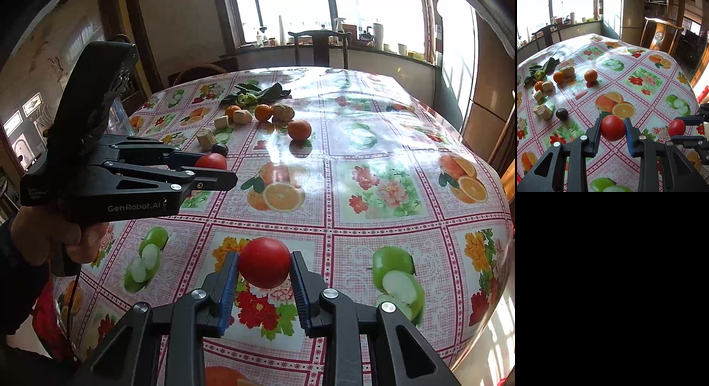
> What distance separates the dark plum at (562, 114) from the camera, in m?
~0.159m
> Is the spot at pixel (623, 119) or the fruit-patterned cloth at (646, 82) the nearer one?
The spot at pixel (623, 119)
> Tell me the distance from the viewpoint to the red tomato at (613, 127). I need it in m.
~0.096m
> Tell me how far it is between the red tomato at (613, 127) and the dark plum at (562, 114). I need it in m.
~0.119m
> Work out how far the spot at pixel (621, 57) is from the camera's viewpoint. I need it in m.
~0.316m
